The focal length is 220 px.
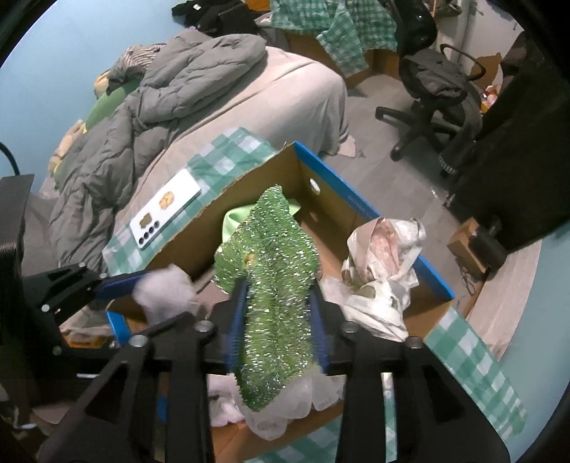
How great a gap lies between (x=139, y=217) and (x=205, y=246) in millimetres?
219

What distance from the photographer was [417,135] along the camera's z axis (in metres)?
0.99

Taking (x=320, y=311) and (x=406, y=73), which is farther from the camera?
(x=406, y=73)

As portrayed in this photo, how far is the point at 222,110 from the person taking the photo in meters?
0.80

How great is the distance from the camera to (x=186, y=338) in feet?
0.23

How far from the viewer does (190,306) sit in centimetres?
17.0

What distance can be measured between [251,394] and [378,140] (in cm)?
138.3

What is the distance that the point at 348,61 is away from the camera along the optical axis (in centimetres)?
101.1

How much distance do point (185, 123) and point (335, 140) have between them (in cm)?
75.9

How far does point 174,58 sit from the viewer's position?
0.76 meters

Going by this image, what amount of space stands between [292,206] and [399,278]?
0.555 feet

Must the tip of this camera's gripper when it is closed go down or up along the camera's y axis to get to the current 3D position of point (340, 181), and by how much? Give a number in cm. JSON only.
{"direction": "up", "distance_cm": 8.3}

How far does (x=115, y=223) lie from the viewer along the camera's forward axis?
72.2cm

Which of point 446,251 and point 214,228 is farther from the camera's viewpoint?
point 446,251

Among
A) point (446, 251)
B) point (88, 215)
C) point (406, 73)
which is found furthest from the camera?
point (446, 251)

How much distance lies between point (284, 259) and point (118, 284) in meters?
0.14

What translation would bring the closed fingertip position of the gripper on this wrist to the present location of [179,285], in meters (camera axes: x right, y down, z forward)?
(-0.082, 0.010, 0.039)

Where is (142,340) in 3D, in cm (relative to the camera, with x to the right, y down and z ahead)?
(-5.0, 4.1, 6.4)

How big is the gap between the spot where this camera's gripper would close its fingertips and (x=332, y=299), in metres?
0.07

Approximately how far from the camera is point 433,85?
592 mm

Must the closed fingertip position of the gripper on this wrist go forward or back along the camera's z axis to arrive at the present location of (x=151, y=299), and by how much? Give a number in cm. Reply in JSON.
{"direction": "forward", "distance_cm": 2.1}

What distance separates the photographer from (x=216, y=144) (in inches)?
15.64

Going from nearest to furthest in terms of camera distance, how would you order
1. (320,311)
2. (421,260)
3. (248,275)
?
1. (320,311)
2. (248,275)
3. (421,260)

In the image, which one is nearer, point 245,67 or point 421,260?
point 421,260

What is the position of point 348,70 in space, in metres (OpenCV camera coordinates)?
(0.462, -1.022, 1.075)

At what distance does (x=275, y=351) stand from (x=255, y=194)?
0.606ft

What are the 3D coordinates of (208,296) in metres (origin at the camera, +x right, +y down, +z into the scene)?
(-0.082, 0.080, 0.253)
